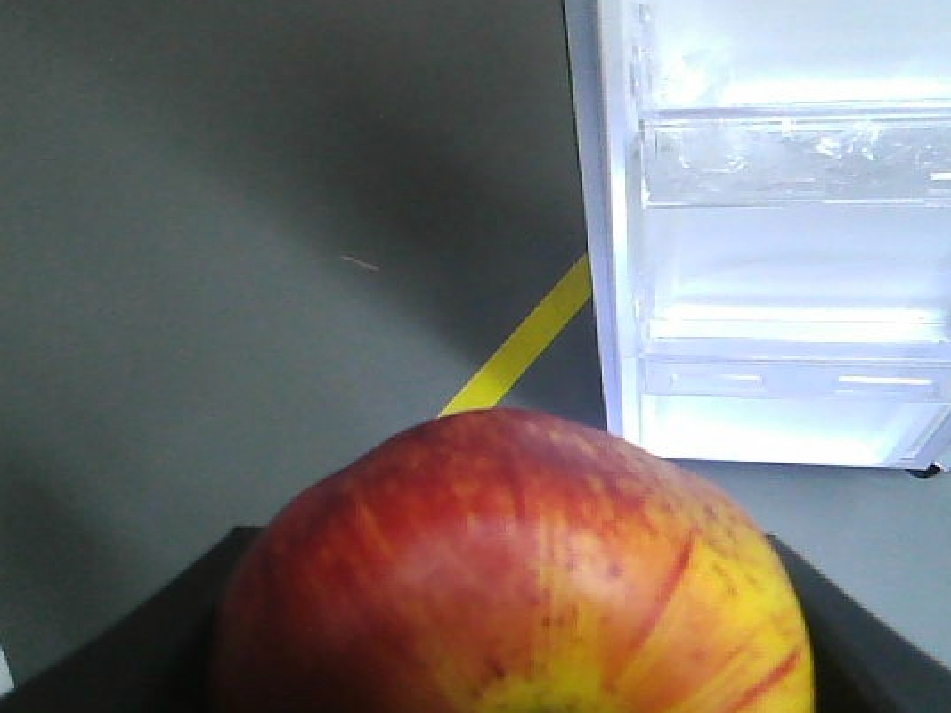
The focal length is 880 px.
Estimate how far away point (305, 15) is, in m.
1.711
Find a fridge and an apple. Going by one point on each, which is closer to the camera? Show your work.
Fridge: at (829, 161), depth ≈ 50.7 cm
Apple: at (513, 624), depth ≈ 8.5 cm
Comparison: 8.5 < 50.7
Answer: apple
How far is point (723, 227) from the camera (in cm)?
68.1
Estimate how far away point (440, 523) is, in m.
0.090
